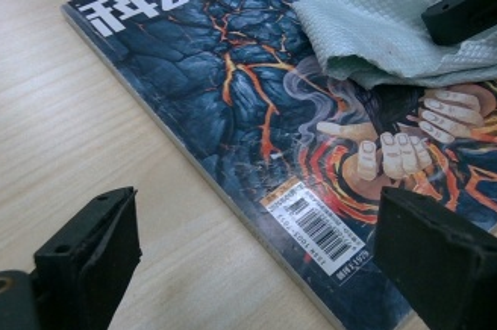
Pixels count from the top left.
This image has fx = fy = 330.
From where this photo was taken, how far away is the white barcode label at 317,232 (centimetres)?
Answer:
Roughly 13 cm from the viewpoint.
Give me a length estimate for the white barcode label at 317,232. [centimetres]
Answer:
Maybe 4 cm.
